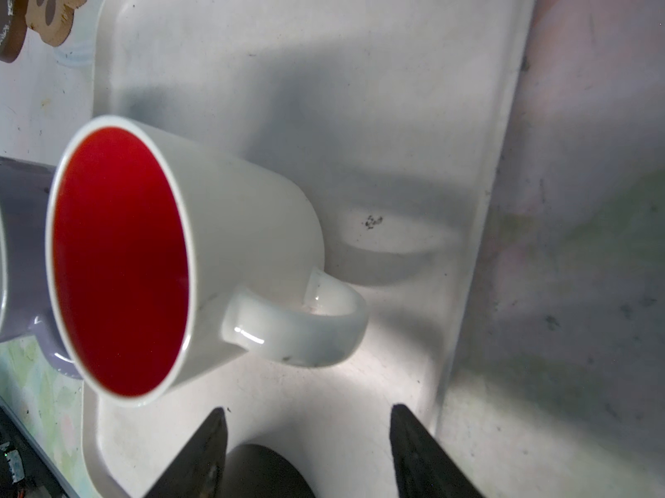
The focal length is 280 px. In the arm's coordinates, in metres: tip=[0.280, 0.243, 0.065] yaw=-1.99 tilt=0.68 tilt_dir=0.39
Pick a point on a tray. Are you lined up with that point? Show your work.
Tray: pixel (358, 96)
Going straight down, the gripper lands at: (354, 367)
Offset right in the picture ≈ 0.005 m
Offset up in the picture ≈ 0.119 m
Picture right, in the arm's axes = (cos(yaw), sin(yaw)) = (cos(-1.99), sin(-1.99)) = (-0.407, -0.913)
Picture up, in the arm's axes = (-sin(yaw), cos(yaw)) = (0.913, -0.407)
Move = offset right * picture right + offset up * picture up = 0.005 * (-0.407, -0.913) + 0.119 * (0.913, -0.407) = (0.107, -0.053) m
New position = tip + move = (0.280, 0.243) + (0.107, -0.053) = (0.387, 0.190) m
Distance to move = sqrt(0.107^2 + (-0.053)^2) = 0.119 m
Lined up (within 0.02 m)? 0.119 >= 0.02, so no
